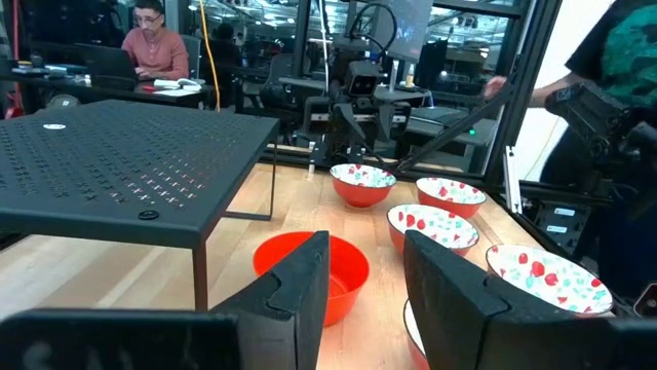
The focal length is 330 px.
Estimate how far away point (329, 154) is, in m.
0.759
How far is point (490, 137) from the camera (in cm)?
72.4
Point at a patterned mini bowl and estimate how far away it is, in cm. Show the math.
Location: (453, 191)
Edges: (417, 185), (480, 206)
Size in pixels = √((480 - 417)² + (206 - 185)²) = 66 px
True size ≈ 12.0 cm
Depth = focal length · true size / size in pixels = 330 · 12.0 / 66 = 60.0 cm
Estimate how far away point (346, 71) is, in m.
0.577
